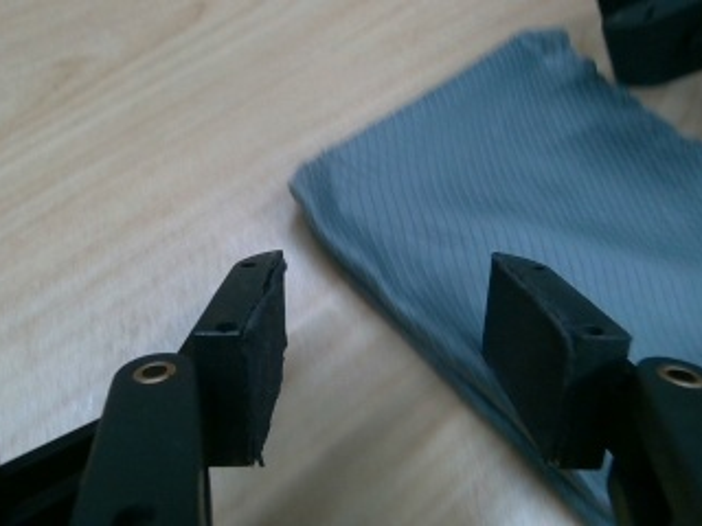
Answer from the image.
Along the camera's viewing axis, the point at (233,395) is 7.1 centimeters out.
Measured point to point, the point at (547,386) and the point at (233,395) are 4.9 centimeters apart.
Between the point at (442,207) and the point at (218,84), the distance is 8.2 centimeters.
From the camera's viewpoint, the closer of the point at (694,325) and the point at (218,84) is the point at (694,325).
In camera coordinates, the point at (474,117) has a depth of 15.5 centimeters.
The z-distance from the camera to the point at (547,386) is 7.5 centimeters.
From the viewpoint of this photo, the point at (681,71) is 15.4 centimeters away.
